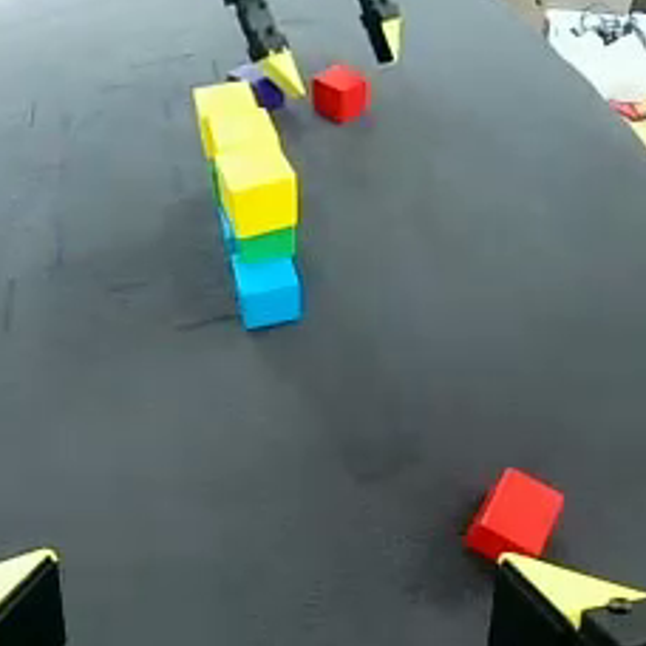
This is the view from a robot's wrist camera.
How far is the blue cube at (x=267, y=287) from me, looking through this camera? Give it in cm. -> 30.1 centimetres.
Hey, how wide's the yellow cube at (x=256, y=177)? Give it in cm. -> 3.4 centimetres.
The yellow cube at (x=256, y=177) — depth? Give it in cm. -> 26.0 centimetres.
